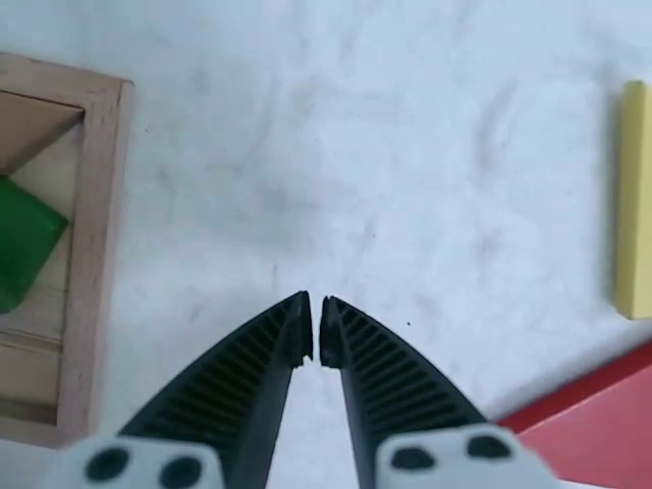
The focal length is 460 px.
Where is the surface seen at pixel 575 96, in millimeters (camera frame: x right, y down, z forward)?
(72, -40, 131)

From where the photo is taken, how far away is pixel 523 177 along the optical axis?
0.451ft

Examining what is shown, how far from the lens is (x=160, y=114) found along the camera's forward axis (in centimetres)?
13.8

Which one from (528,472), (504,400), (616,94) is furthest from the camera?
(504,400)

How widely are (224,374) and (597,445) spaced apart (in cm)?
13.2

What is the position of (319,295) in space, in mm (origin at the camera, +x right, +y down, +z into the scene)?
(0, 19, 149)

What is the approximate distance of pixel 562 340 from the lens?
5.89 inches

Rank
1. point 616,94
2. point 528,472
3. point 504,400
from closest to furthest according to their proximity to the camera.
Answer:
point 528,472, point 616,94, point 504,400

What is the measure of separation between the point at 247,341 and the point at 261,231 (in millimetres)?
45

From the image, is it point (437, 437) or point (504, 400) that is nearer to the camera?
point (437, 437)

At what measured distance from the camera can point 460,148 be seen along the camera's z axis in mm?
136

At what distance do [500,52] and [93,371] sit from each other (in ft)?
0.518

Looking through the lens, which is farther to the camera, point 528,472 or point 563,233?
point 563,233

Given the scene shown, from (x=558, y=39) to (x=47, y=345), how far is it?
0.183 metres

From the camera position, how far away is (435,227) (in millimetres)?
142

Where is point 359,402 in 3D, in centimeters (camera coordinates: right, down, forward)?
(0.8, 3.2, 9.1)

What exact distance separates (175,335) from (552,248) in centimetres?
12.4

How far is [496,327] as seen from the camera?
0.490 ft

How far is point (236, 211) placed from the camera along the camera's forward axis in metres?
0.144

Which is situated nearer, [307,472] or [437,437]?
[437,437]

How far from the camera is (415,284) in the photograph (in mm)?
147

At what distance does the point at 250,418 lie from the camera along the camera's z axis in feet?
0.287

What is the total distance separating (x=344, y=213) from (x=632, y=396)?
0.109m
